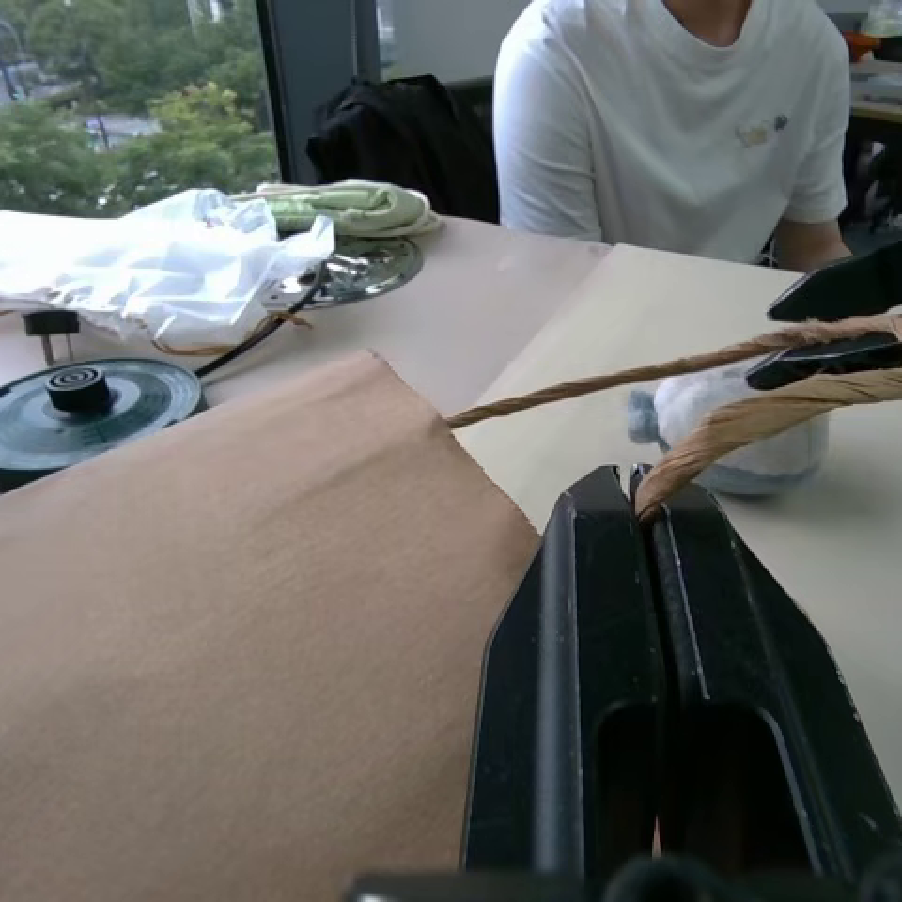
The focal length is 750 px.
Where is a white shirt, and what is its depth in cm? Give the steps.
Pixel: (649, 136)
Endpoints: (495, 130), (844, 130)
Size in pixels = 844 − 495 = 349 px
True size ≈ 41.1 cm
Distance = focal length × true size / size in pixels = 750 × 41.1 / 349 = 88.3 cm
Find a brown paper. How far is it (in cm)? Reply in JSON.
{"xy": [344, 587], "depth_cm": 12.2}
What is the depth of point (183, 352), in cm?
48.7
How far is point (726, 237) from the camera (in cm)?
87.1
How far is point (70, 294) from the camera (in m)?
0.485
